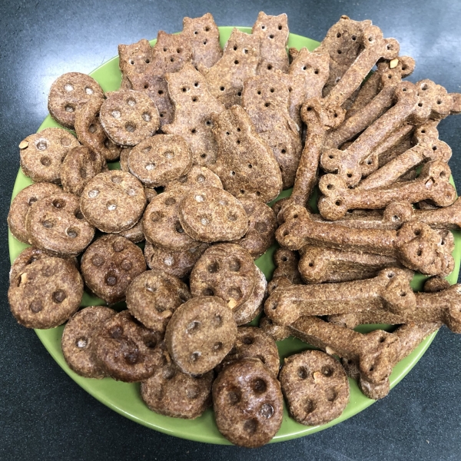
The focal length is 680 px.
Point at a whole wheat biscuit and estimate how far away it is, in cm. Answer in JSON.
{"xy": [194, 113], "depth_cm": 41.1}
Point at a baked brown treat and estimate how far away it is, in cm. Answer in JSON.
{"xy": [247, 403], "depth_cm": 34.6}
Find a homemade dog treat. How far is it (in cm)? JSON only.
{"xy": [341, 296], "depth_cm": 36.9}
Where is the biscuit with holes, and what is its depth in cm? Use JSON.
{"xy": [244, 157], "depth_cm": 39.6}
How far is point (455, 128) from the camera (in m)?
0.512
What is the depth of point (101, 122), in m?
0.395
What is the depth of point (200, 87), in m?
0.413
